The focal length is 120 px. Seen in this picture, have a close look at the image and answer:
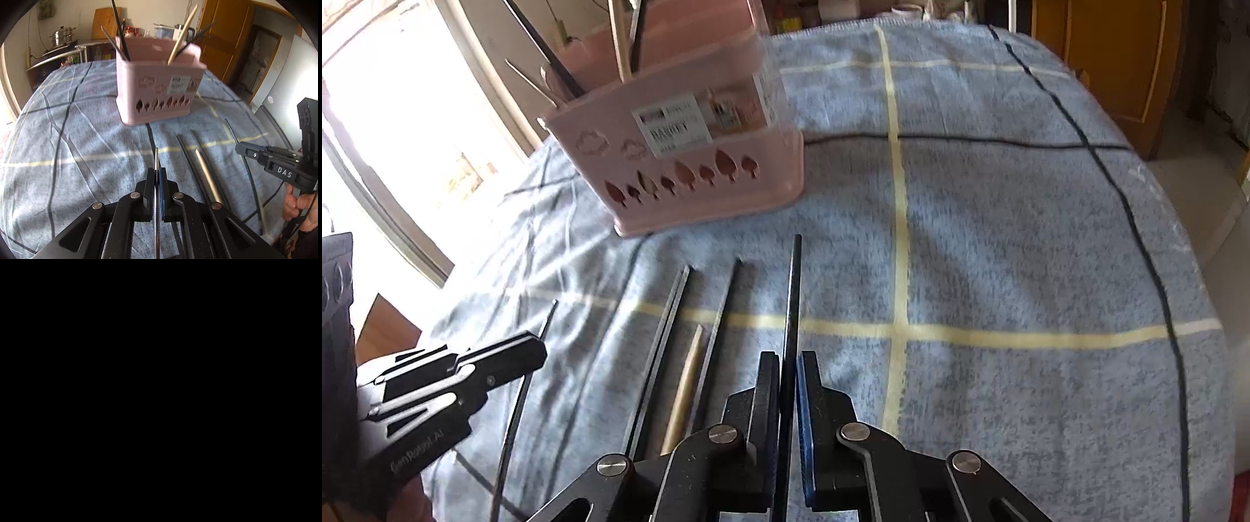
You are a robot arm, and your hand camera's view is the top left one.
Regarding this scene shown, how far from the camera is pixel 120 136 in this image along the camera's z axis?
188 millimetres

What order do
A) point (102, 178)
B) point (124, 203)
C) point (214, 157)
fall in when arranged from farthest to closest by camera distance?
point (214, 157) → point (102, 178) → point (124, 203)

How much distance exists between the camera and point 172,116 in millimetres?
236

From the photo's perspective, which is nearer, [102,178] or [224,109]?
[102,178]

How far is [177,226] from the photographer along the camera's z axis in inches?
4.85

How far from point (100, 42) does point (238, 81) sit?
333.0 centimetres

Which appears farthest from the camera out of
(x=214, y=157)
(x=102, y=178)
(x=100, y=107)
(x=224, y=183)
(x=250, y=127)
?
(x=250, y=127)

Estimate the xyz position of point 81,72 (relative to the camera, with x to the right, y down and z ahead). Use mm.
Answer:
(-269, -238, 324)

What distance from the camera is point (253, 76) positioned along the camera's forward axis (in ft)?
7.92

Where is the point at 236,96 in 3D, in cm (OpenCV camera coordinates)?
(30.8, -16.9, 38.4)

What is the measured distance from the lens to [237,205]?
0.474 ft

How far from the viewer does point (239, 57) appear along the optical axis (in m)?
1.18

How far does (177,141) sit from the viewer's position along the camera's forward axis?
20.4cm

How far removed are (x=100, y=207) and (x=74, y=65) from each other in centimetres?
56.4

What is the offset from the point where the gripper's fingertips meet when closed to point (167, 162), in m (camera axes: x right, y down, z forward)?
(0.014, -0.002, 0.045)

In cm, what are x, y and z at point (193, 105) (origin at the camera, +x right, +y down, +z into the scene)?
(8.5, -8.2, 27.7)

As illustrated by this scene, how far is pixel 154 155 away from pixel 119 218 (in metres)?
0.13

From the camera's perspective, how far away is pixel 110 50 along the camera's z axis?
1.05 m

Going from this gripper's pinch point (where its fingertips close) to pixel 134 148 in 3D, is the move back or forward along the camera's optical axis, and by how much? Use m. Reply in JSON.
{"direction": "forward", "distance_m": 0.050}

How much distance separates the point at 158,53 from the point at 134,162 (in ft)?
0.58

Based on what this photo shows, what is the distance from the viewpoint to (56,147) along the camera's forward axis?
15.2cm

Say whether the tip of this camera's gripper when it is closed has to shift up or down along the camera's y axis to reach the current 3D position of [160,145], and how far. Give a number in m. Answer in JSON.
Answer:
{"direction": "up", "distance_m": 0.025}

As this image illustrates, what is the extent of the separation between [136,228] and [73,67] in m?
0.57

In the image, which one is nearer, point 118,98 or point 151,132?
point 151,132

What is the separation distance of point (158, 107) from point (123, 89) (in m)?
0.07

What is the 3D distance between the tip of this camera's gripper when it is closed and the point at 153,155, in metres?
0.05

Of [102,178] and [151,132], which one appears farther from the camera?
[151,132]
